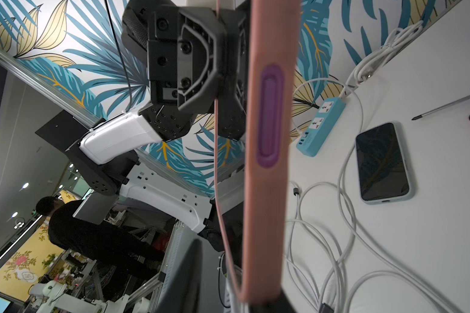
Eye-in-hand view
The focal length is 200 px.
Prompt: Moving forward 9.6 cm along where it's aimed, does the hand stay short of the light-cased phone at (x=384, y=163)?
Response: yes

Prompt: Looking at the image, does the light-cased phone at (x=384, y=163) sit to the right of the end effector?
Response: yes

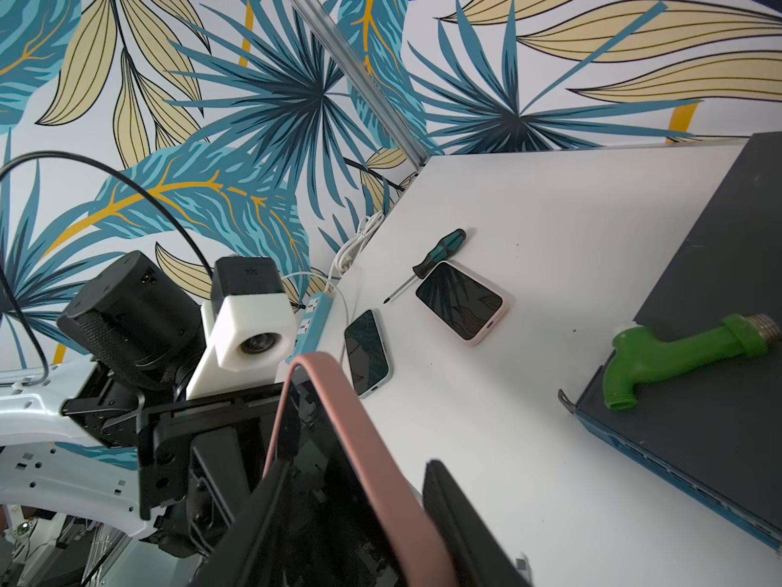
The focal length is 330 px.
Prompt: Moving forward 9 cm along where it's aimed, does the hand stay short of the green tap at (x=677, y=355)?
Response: yes

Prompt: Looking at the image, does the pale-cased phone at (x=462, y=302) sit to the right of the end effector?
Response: yes

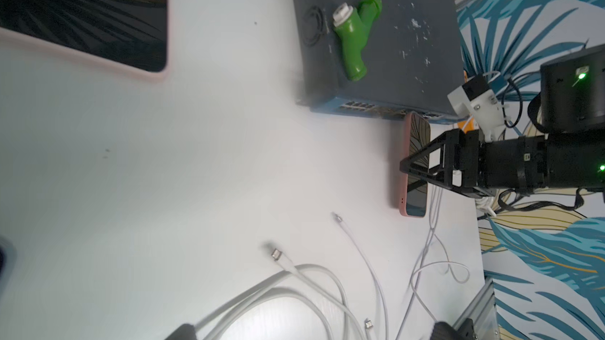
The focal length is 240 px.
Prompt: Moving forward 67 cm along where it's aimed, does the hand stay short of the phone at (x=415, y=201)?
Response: no

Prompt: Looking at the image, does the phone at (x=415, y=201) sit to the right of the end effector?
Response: yes

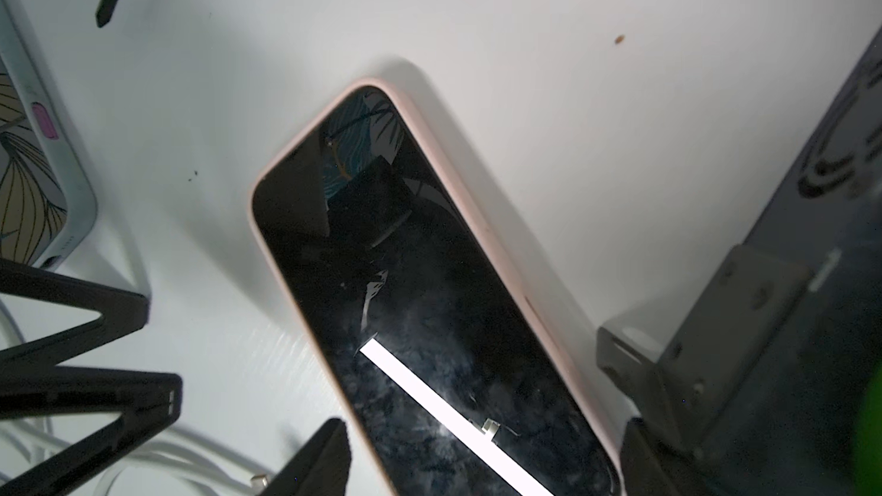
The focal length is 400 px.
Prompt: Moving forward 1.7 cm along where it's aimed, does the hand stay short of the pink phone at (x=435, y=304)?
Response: yes

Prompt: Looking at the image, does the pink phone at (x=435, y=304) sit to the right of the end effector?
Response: no

